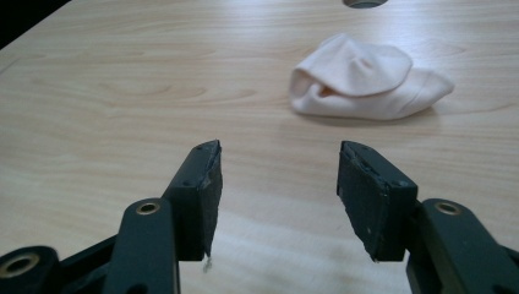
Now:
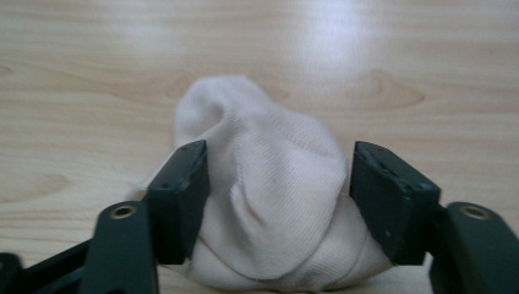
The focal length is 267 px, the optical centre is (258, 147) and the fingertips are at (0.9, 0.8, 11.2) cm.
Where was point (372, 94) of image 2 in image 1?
[429, 51]
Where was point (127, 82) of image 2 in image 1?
[280, 51]
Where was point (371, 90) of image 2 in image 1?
[428, 48]
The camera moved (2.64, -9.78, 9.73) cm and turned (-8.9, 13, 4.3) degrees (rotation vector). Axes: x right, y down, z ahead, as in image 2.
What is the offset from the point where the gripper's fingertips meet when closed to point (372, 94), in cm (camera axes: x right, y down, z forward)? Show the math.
In image 1: (429, 51)
Lens distortion: small
With the camera's turn undone = (429, 51) rotated by (8.9, -13, -4.3) degrees = (353, 4)
Shift in y = 4 - 94 = -90 px
Pixels from centre = 4 - 147 = -143 px
Depth = (focal length * move down - pixels from centre * move ahead) / shift = (267 * (-9.78) - (-143) * 9.73) / (-90) = (-2611.26 - (-1391.39)) / (-90) = -1219.87 / (-90) = 13.6 cm
Right of the camera = (x - centre x) * depth / focal length = (372 - 258) * 13.6 / 267 = 5.8 cm
Down from the camera = (y - centre y) * depth / focal length = (94 - 147) * 13.6 / 267 = -2.7 cm
Offset = (right, down, depth) - fingertips = (5.8, -2.7, 13.6) - (0.9, 0.8, 11.2) = (4.9, -3.5, 2.4) cm
Between the fingers? no
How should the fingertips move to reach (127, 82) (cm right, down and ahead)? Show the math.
In image 1: (280, 51)
Lens distortion: small
With the camera's turn undone = (280, 51) rotated by (8.9, -13, -4.3) degrees = (209, 0)
Shift in x = 209 - 127 = 82 px
Pixels from centre = 209 - 258 = -49 px
Depth = (focal length * move right - pixels from centre * move ahead) / shift = (267 * 2.64 - (-49) * 9.73) / 82 = (704.88 - (-476.77)) / 82 = 1181.65 / 82 = 14.4 cm
Right of the camera = (x - centre x) * depth / focal length = (127 - 258) * 14.4 / 267 = -7.1 cm
Down from the camera = (y - centre y) * depth / focal length = (82 - 147) * 14.4 / 267 = -3.5 cm
Offset = (right, down, depth) - fingertips = (-7.1, -3.5, 14.4) - (0.9, 0.8, 11.2) = (-8.0, -4.3, 3.2) cm
Between the fingers? no
